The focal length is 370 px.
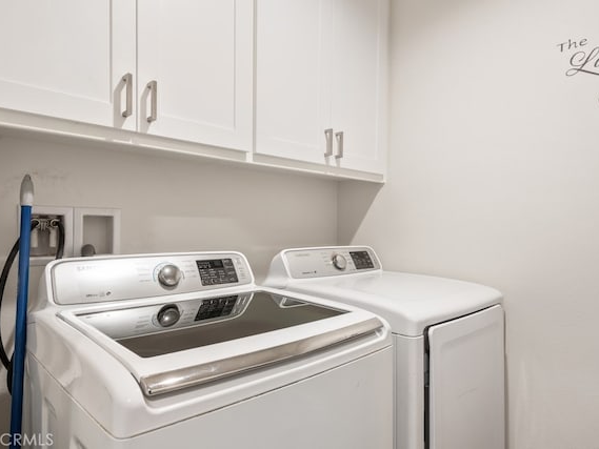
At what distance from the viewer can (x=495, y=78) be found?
1.49m

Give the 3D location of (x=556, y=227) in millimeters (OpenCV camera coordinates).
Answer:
(917, 11, 1340)

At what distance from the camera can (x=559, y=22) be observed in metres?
1.34

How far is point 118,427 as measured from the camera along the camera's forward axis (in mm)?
516

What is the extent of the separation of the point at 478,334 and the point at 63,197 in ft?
4.65

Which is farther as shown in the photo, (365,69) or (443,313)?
(365,69)

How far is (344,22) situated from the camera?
5.15 ft

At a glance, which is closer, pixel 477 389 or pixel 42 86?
pixel 42 86

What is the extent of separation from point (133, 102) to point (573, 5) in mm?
1504

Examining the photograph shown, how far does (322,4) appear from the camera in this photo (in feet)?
4.86

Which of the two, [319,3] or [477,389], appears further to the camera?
[319,3]

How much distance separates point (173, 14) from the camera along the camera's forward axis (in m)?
1.06

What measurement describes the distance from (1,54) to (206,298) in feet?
2.57

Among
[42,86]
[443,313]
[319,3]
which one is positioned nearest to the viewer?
[42,86]

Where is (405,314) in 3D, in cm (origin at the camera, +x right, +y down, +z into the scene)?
(29, 25, 101)

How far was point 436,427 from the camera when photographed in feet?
3.36

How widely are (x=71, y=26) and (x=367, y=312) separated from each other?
3.39ft

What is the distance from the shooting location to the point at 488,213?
1.51m

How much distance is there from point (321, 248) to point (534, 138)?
0.91 metres

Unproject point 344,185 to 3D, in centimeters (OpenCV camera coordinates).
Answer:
(25, -22, 205)

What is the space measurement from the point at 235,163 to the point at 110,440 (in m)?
0.97

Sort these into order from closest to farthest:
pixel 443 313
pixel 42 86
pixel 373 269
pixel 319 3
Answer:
1. pixel 42 86
2. pixel 443 313
3. pixel 319 3
4. pixel 373 269

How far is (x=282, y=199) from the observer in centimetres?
180
